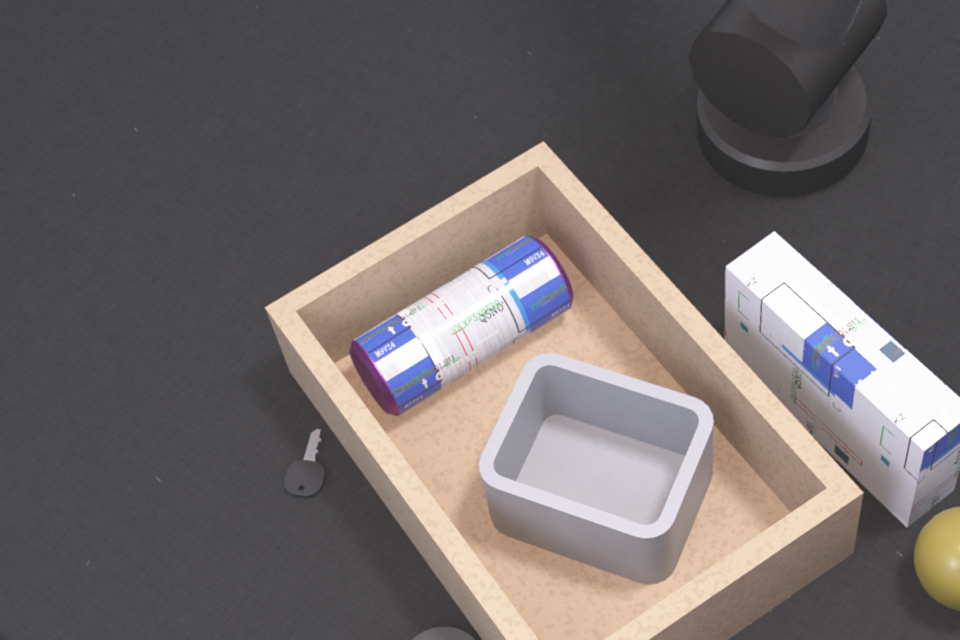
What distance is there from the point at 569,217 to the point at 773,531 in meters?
0.249

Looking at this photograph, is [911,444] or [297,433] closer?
[911,444]

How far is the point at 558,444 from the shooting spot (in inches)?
40.98

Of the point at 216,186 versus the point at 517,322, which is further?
the point at 216,186

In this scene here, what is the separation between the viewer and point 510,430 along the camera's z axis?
98.8 centimetres

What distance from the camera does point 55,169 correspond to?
120.5 centimetres

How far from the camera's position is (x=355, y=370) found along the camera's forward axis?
1088 mm

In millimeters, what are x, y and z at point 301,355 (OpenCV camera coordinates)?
(-103, 21, 1012)

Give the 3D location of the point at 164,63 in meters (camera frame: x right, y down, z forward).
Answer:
(-0.225, -0.183, 1.247)

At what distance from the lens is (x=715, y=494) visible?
1.015 meters

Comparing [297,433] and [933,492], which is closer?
[933,492]

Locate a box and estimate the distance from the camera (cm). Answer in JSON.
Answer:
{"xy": [844, 378], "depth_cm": 94.6}

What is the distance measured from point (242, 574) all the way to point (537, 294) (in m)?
0.241

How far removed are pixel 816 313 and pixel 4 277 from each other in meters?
0.538

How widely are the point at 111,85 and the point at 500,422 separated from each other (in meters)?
0.436

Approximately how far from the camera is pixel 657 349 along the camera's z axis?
1.057 meters

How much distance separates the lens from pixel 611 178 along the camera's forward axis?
1.150 meters

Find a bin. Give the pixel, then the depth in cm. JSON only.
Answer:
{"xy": [599, 466], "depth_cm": 103.0}

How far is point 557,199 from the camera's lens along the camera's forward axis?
1069 mm
